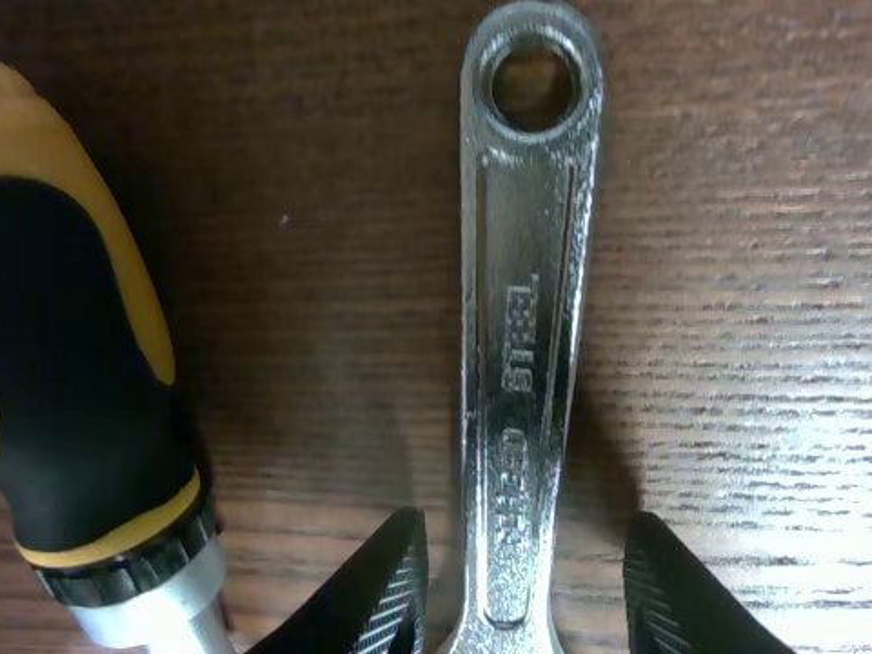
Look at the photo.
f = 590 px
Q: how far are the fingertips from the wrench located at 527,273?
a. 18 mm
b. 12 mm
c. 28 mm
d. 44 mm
d
